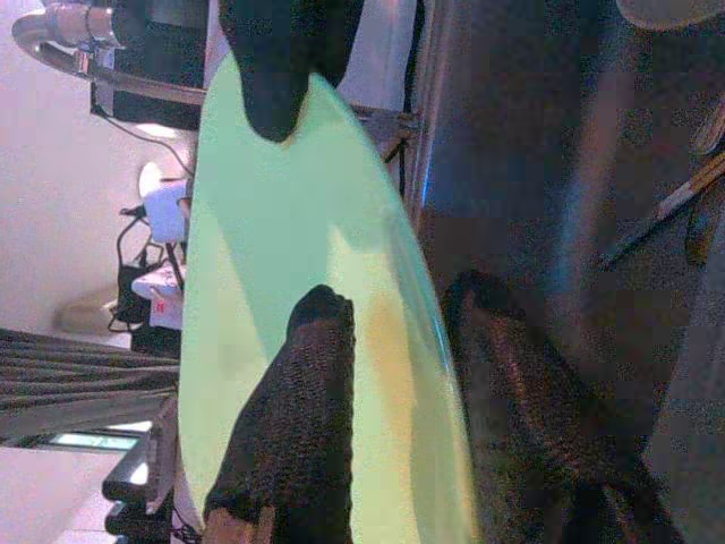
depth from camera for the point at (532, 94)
43.8 centimetres
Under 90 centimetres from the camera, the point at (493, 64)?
Yes
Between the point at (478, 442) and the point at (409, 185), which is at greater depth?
The point at (409, 185)
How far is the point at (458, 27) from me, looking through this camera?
42.8 centimetres
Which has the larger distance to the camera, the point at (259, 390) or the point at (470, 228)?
The point at (470, 228)
